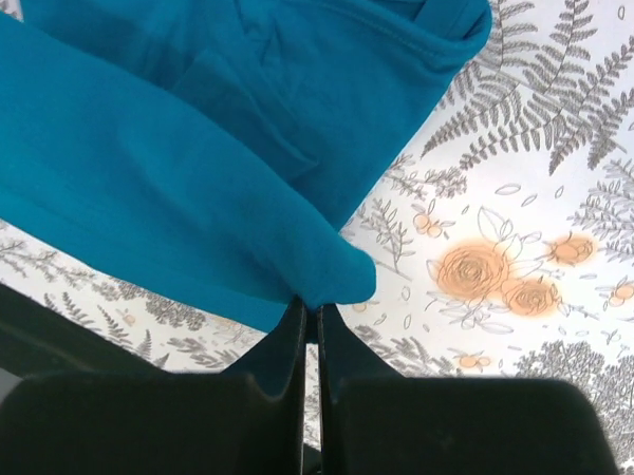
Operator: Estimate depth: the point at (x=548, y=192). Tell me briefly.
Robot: Looking through the camera, the point at (x=548, y=192) is about 222 millimeters away.
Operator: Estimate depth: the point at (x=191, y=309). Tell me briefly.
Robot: Looking through the camera, the point at (x=191, y=309) is about 315 millimeters away.
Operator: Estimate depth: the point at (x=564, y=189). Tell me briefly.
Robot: Looking through the camera, the point at (x=564, y=189) is about 220 millimeters away.
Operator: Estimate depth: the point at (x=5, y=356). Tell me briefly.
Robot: Looking through the camera, the point at (x=5, y=356) is about 394 millimeters away.
